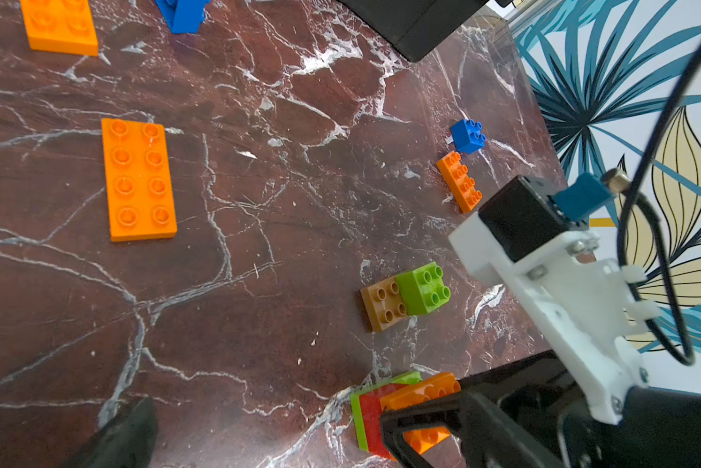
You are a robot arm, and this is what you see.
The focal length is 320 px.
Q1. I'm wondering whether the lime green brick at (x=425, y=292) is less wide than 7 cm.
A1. Yes.

